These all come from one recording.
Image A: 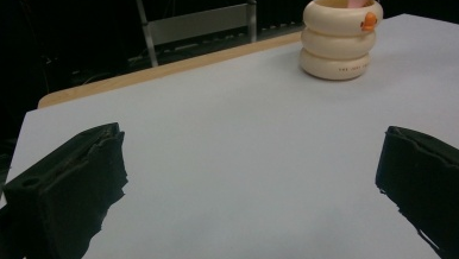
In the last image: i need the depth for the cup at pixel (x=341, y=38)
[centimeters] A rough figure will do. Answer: 34 cm
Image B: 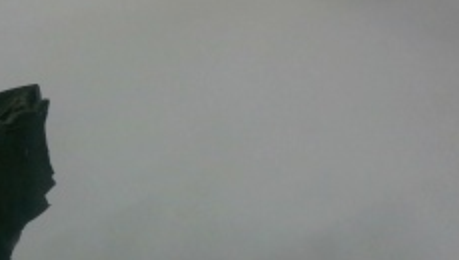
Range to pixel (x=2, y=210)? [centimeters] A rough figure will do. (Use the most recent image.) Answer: 7 cm
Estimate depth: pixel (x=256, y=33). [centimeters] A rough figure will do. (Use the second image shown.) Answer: 28 cm
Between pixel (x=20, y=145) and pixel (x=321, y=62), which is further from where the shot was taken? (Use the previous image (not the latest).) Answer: pixel (x=321, y=62)
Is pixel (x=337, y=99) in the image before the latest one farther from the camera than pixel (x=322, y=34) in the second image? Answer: yes
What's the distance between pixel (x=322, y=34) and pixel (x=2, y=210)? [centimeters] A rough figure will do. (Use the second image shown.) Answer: 24 cm
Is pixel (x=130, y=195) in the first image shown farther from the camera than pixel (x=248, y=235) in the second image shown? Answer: yes
